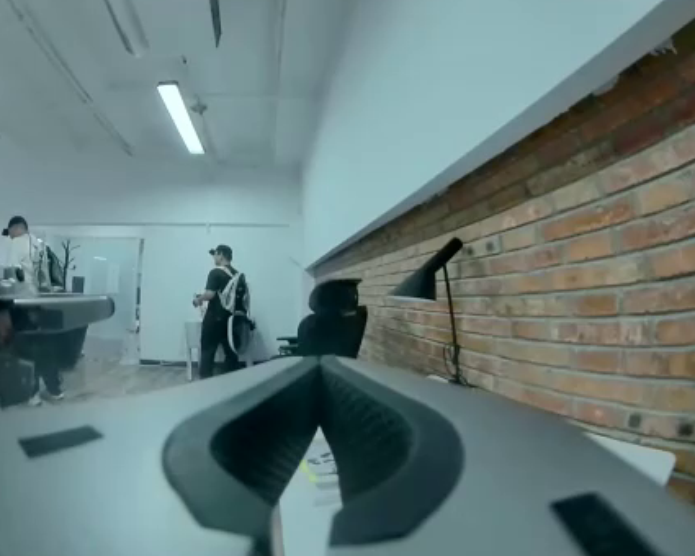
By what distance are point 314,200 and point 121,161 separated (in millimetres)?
3905

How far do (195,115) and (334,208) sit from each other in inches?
92.01

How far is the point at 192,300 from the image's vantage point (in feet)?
11.022

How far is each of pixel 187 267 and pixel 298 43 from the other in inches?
134.21

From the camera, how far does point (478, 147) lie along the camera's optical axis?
550 mm

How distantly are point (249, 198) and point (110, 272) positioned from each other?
274.0 cm

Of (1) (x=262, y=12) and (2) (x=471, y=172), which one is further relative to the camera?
(1) (x=262, y=12)

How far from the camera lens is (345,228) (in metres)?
1.643

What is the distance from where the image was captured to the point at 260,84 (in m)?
2.081

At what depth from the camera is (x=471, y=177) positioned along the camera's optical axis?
2.434 ft

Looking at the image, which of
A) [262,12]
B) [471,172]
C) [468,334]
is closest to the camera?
[471,172]

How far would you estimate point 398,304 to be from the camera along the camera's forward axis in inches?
51.05

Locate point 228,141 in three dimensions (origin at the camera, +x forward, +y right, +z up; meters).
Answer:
(3.046, -1.780, 2.031)

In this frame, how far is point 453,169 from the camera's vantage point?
26.42 inches

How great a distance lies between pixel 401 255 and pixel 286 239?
2.836 m

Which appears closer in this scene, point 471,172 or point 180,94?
point 471,172

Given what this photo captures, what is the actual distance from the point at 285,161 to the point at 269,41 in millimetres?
2116

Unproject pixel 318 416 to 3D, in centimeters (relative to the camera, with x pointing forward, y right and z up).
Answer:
(10.8, -1.2, -6.4)

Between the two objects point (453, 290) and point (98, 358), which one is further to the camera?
point (98, 358)

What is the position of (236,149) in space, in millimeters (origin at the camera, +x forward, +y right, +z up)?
(3273, -1739, 2005)

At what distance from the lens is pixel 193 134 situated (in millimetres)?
2301

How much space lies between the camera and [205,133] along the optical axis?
2744mm

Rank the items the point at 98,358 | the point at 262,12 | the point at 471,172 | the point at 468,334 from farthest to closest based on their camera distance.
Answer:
the point at 98,358
the point at 262,12
the point at 468,334
the point at 471,172
